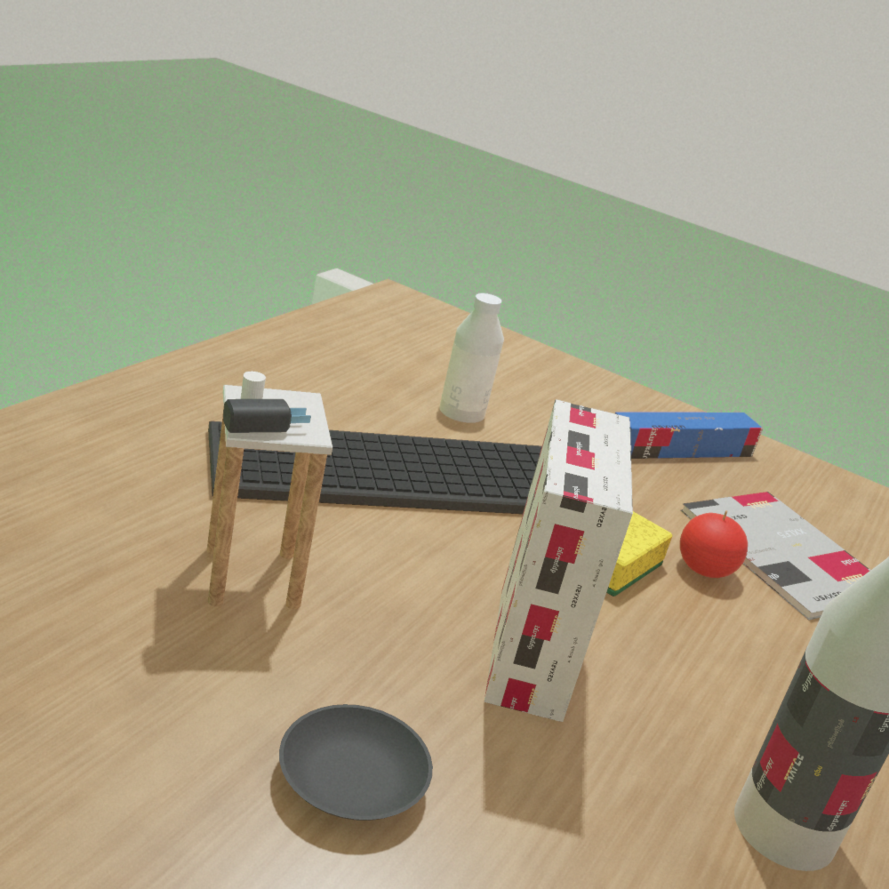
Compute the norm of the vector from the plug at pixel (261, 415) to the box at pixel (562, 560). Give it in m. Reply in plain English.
The segment joining the plug at pixel (261, 415) and the box at pixel (562, 560) has a length of 0.250 m.
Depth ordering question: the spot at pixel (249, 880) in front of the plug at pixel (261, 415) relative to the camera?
yes
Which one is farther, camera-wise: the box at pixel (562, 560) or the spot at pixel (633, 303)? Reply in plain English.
Between the box at pixel (562, 560) and the spot at pixel (633, 303), the object deeper in the scene is the spot at pixel (633, 303).
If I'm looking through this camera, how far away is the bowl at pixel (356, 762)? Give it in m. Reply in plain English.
Relative to the camera, the bowl at pixel (356, 762) sits at a depth of 0.772 m.
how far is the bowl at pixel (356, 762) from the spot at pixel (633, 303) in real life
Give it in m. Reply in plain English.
The distance of the spot at pixel (633, 303) from the bowl at pixel (356, 762) is about 3.615 m.
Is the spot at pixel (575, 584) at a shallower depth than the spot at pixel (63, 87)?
yes
